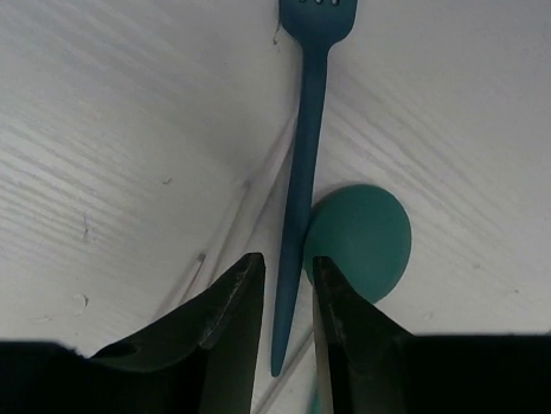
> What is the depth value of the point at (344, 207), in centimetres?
Its depth is about 15.7 centimetres.
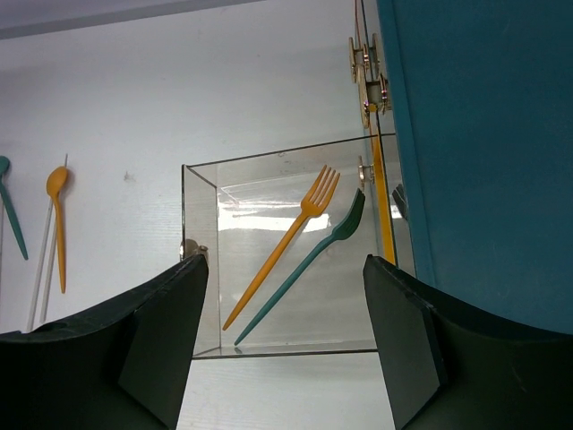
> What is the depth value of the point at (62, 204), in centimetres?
Its depth is about 48.5 centimetres.
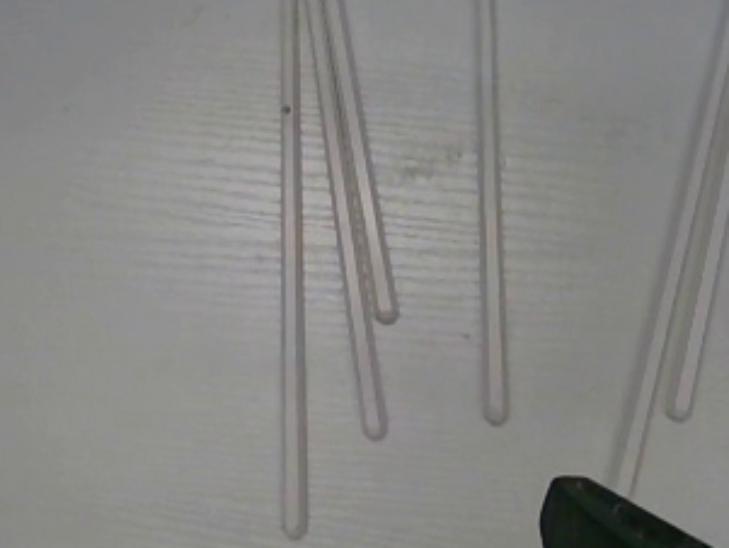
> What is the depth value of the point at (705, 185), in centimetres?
Its depth is about 32.6 centimetres.
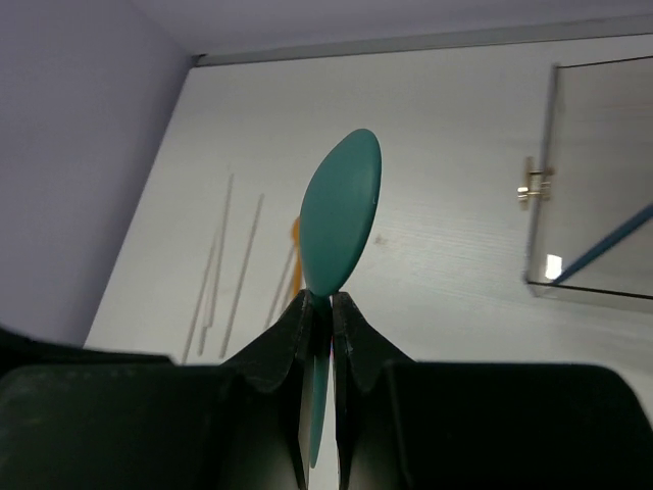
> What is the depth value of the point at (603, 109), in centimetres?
Its depth is about 39.0 centimetres.
